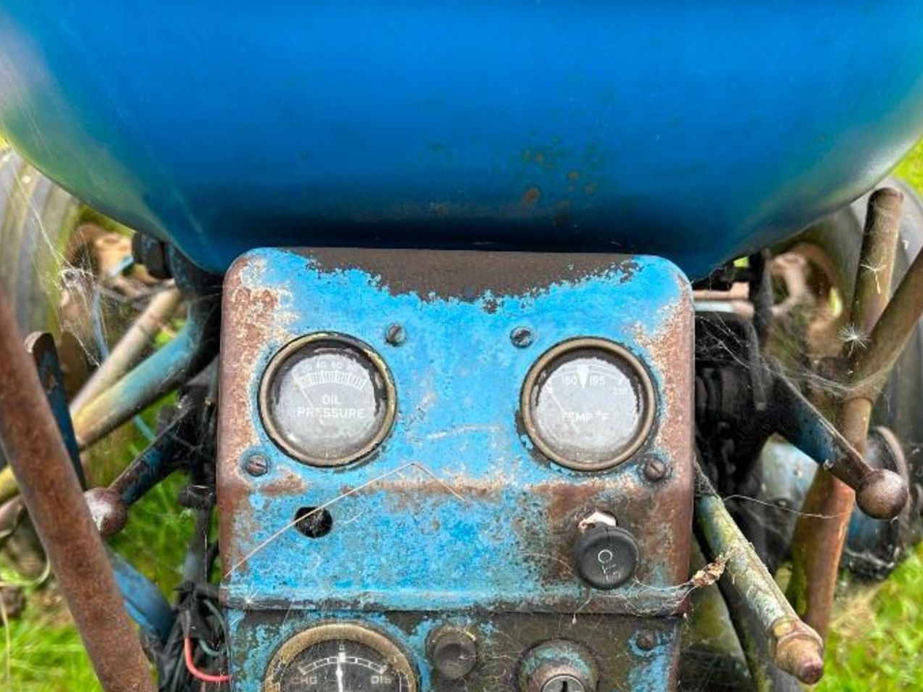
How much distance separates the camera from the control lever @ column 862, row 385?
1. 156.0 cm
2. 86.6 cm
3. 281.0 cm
2. 86.6 cm
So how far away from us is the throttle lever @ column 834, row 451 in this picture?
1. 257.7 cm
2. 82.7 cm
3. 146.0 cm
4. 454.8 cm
2. 82.7 cm
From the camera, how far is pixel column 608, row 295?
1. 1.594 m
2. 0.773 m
2. 0.773 m
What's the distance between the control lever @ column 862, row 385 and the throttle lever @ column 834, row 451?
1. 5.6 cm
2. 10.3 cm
1. 5.6 cm
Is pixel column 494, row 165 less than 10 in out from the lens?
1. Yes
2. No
2. No
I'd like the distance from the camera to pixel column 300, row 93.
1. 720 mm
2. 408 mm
1. 720 mm
